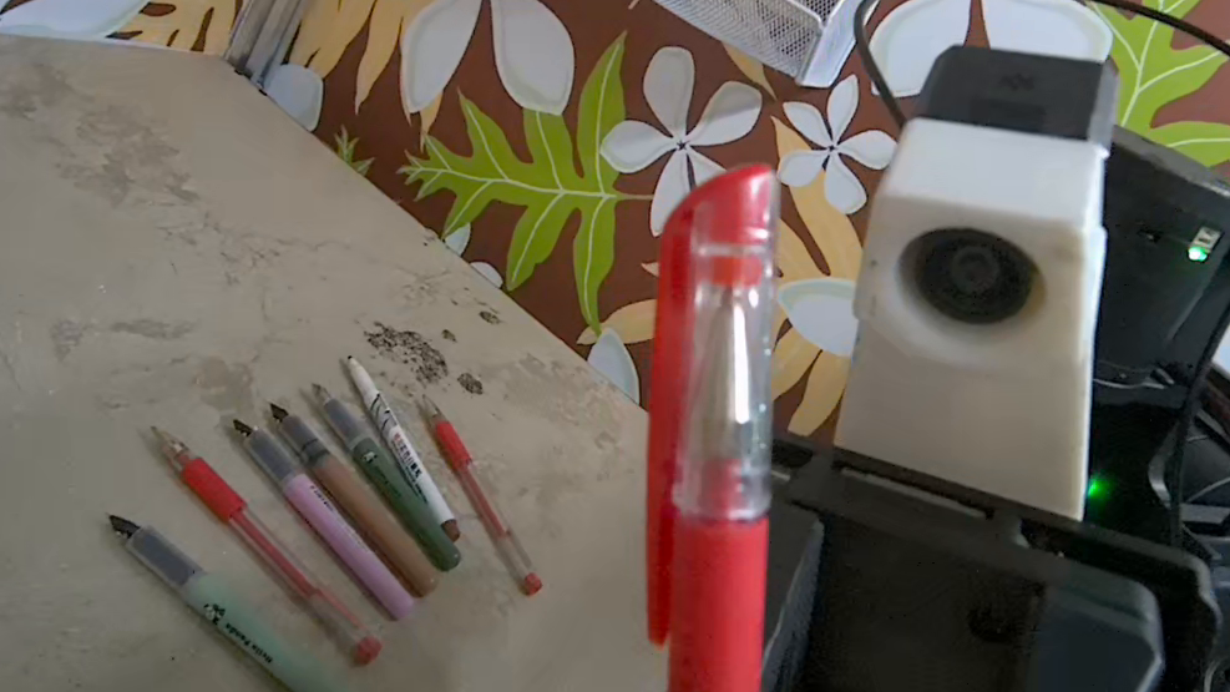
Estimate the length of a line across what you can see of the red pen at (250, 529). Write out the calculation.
Real span ≈ 13.6 cm
Endpoints: (153, 430), (374, 656)
Apparent span = √((374 - 153)² + (656 - 430)²) = 316 px
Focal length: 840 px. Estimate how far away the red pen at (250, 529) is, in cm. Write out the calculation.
Distance = focal length · real span / apparent span = 840 · 13.6 / 316 = 36.2 cm
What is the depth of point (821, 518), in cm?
16.1
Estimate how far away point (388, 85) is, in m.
0.78
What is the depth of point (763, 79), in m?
0.68
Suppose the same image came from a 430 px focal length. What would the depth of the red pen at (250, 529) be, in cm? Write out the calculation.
Distance = focal length · real span / apparent span = 430 · 13.6 / 316 = 18.5 cm
